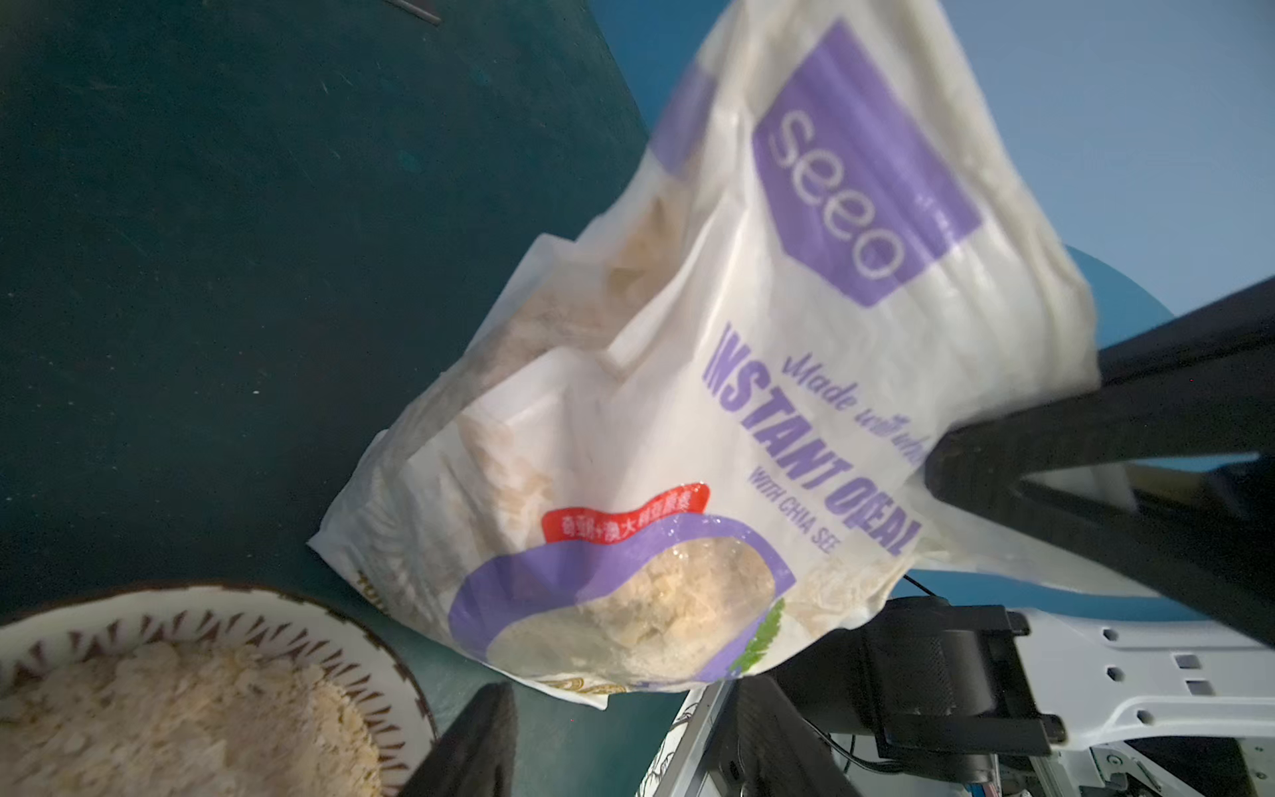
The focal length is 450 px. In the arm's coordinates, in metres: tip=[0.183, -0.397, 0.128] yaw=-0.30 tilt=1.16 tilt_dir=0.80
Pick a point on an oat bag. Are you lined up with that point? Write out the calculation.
Oat bag: at (626, 510)
Spot straight below the gripper: (407, 684)
Error right in the image ≈ -0.012 m (measured in the arm's xy plane; from this camera angle, the point appears right of the landing spot)
Error up in the image ≈ 0.030 m
Image right, in the arm's axes = (cos(yaw), sin(yaw)) = (cos(-0.30), sin(-0.30)) = (0.955, -0.296)
Image up, in the arm's axes = (-sin(yaw), cos(yaw)) = (0.296, 0.955)
Move = error right × image right + error up × image up = -0.012 × (0.955, -0.296) + 0.030 × (0.296, 0.955) = (-0.003, 0.032) m
New position = tip + move = (0.183, -0.397) + (-0.003, 0.032) = (0.180, -0.365) m
Length of the move = √((-0.003)² + 0.032²) = 0.032 m
Lined up (within 0.02 m)? 0.032 ≥ 0.02, so no
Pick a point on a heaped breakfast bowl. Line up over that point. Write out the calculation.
Heaped breakfast bowl: at (223, 690)
Spot straight below the gripper: (407, 684)
Error right in the image ≈ -0.059 m
Error up in the image ≈ -0.001 m
Image right, in the arm's axes = (cos(yaw), sin(yaw)) = (cos(-0.30), sin(-0.30)) = (0.955, -0.296)
Image up, in the arm's axes = (-sin(yaw), cos(yaw)) = (0.296, 0.955)
Move = error right × image right + error up × image up = -0.059 × (0.955, -0.296) + (-0.001) × (0.296, 0.955) = (-0.057, 0.017) m
New position = tip + move = (0.183, -0.397) + (-0.057, 0.017) = (0.126, -0.380) m
Length of the move = √((-0.057)² + 0.017²) = 0.059 m
Lined up before the move (within 0.02 m)? 0.059 ≥ 0.02, so no
